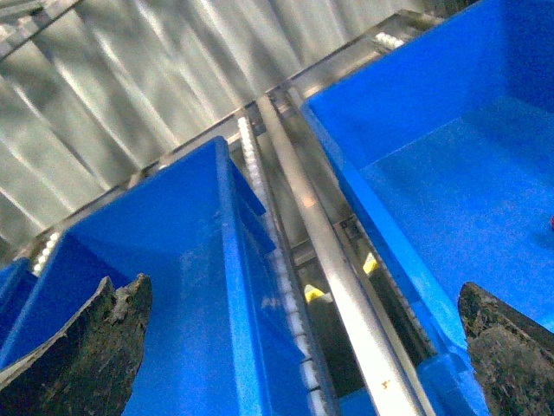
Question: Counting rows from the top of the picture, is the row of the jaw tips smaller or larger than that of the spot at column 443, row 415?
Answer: smaller

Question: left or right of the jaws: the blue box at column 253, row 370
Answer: left

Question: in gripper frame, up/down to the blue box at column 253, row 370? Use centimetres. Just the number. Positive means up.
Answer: -17.2

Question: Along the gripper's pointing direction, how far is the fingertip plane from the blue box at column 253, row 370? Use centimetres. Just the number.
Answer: 9.5

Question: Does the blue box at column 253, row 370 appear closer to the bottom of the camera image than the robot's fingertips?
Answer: yes

